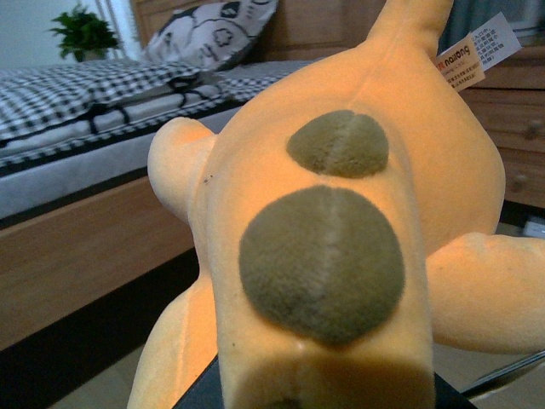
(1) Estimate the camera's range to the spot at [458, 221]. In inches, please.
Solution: Approx. 4 inches.
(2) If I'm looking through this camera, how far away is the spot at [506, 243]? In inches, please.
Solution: Approx. 4 inches.
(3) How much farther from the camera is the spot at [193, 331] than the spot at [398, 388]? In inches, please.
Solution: Approx. 2 inches.
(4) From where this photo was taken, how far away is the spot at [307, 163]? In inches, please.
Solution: Approx. 3 inches.
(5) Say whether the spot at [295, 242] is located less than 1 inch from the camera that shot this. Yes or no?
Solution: No.
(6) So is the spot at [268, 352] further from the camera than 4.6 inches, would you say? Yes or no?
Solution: No.
